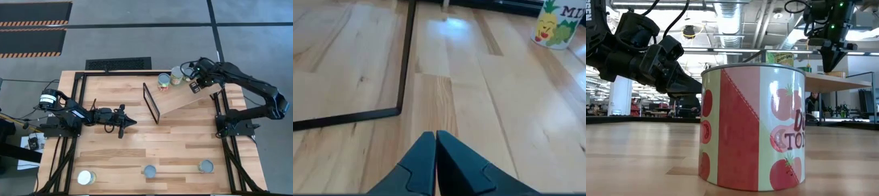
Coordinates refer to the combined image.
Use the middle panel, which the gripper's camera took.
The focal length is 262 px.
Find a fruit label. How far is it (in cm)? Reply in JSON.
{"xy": [557, 17], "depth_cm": 40.2}
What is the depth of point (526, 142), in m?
0.240
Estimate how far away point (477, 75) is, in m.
0.329
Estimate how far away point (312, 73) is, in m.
0.285
